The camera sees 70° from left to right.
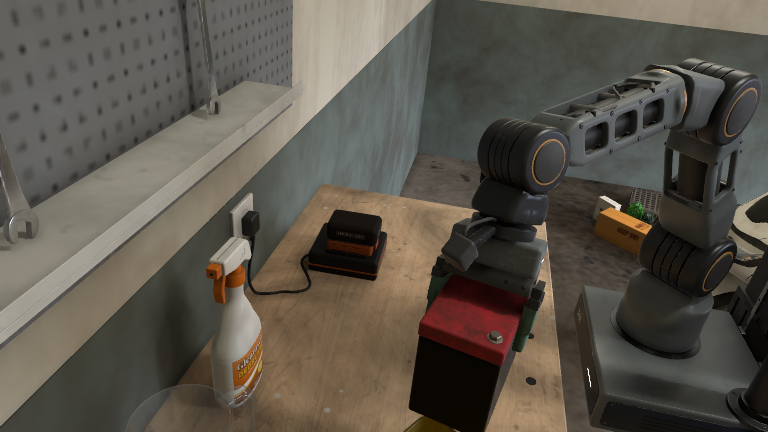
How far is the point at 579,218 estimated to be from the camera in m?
3.374

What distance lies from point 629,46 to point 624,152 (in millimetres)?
717

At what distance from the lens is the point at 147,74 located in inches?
24.42

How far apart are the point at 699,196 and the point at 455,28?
3.044 meters

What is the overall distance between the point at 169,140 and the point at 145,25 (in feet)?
0.422

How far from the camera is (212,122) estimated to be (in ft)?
2.312

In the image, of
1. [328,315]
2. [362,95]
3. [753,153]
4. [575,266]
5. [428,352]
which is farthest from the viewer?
[753,153]

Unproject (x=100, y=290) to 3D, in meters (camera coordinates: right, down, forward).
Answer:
(-0.335, 0.088, 0.644)

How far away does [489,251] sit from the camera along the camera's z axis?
564 mm

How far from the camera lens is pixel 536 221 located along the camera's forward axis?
0.561 meters

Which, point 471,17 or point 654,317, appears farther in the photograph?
point 471,17

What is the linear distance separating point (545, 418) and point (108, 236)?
71.7 centimetres

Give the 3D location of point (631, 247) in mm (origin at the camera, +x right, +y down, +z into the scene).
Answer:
(1385, 176, 3047)

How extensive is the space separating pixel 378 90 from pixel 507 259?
1.666 metres

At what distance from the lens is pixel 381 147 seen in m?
2.439

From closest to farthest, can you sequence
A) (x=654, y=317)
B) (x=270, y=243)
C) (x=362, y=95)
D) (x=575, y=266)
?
1. (x=654, y=317)
2. (x=270, y=243)
3. (x=362, y=95)
4. (x=575, y=266)

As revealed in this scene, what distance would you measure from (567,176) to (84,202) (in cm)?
378.2

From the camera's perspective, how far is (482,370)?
1.766 feet

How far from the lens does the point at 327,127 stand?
4.901ft

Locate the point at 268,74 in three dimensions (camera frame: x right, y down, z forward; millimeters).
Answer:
(-205, -251, 966)

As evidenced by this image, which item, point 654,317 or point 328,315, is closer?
point 654,317

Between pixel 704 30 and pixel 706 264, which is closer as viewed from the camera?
pixel 706 264

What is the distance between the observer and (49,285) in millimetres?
389
